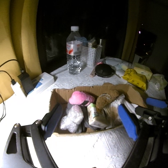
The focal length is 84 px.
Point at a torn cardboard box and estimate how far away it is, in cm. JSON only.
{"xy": [103, 88], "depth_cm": 25.6}
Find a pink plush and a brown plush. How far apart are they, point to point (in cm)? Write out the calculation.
Pink plush: at (81, 98), depth ~ 21.5 cm
Brown plush: at (104, 102), depth ~ 21.7 cm
Offset across the image ~ 6.3 cm
Depth offset = 21.7 - 21.5 = 0.2 cm
Straight-line distance = sqrt(offset across the image**2 + depth offset**2) = sqrt(6.3**2 + 0.2**2) = 6.3 cm
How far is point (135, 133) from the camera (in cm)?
6.2
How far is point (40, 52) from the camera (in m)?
0.319
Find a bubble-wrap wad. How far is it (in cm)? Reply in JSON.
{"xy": [72, 117], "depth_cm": 18.0}
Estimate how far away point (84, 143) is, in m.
0.174
